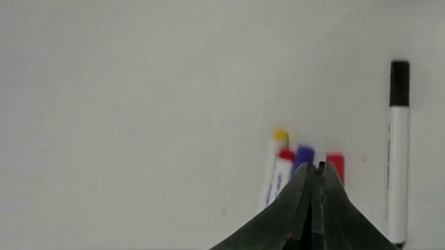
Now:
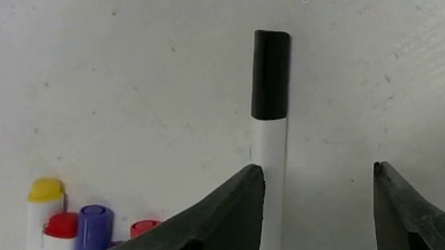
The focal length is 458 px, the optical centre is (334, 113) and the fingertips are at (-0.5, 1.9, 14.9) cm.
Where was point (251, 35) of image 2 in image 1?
[390, 63]
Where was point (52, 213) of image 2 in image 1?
[281, 148]
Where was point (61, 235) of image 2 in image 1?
[286, 159]
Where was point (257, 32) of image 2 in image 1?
[392, 62]
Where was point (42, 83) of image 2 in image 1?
[282, 80]
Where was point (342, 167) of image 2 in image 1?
[442, 131]
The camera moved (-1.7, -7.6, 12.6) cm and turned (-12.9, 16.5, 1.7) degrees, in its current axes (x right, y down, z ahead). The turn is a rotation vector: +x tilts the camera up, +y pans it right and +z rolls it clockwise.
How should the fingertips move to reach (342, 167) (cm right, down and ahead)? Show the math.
Same point in image 1: (442, 131)
Lens distortion: small
With the camera's turn undone = (442, 131) rotated by (12.9, -16.5, -1.7) degrees = (307, 26)
Parallax in y = 26 - 167 = -141 px
Pixels from centre = 26 - 113 = -87 px
Depth = (focal length × move down - pixels from centre × move ahead) / parallax = (458 × (-7.6) - (-87) × 12.6) / (-141) = (-3480.8 - (-1096.2)) / (-141) = -2384.6 / (-141) = 16.9 cm
Right of the camera = (x - centre x) × depth / focal length = (342 - 334) × 16.9 / 458 = 0.3 cm
Down from the camera = (y - centre y) × depth / focal length = (167 - 113) × 16.9 / 458 = 2.0 cm
Offset = (right, down, depth) - fingertips = (0.3, 2.0, 16.9) - (-0.5, 1.9, 14.9) = (0.8, 0.1, 2.0) cm
Between the fingers? maybe
